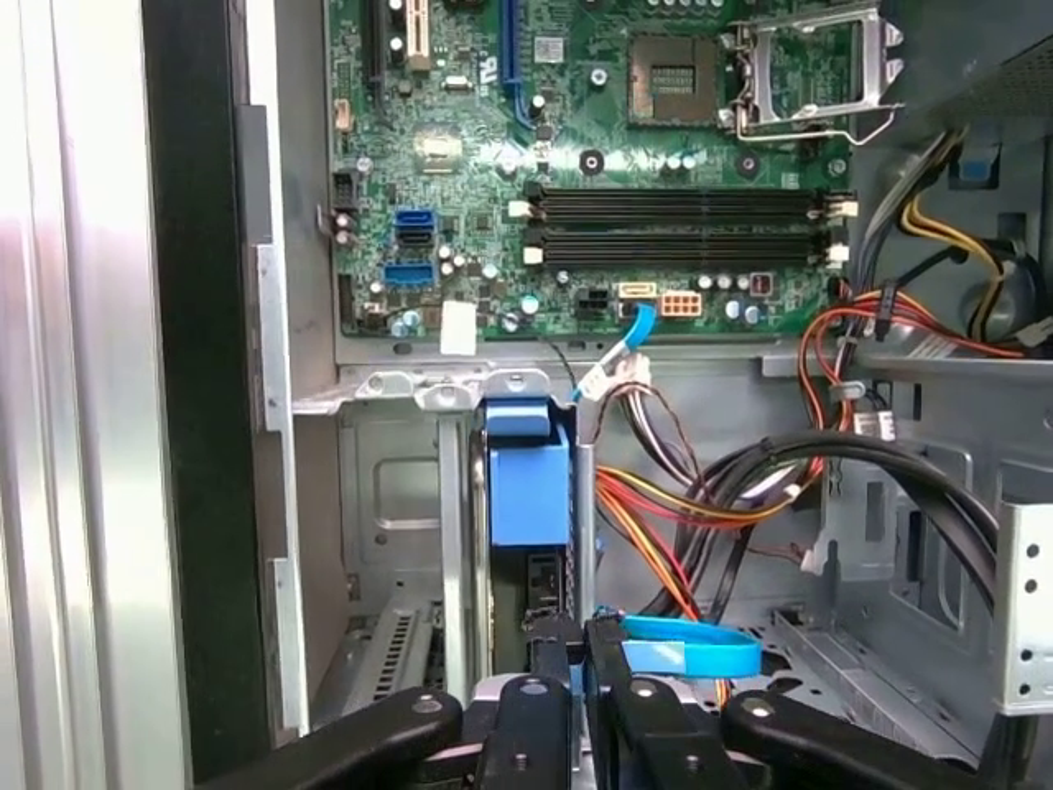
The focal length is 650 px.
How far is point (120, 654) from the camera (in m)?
0.33
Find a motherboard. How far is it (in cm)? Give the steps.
Pixel: (543, 168)
Edges: (333, 170), (848, 170)
Size in the image = 848 − 333 = 515 px
Real size ≈ 24.4 cm
Distance from the camera = focal length × real size ÷ size in the image = 650 × 24.4 ÷ 515 = 30.8 cm
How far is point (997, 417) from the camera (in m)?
0.23
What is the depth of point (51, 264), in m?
0.31
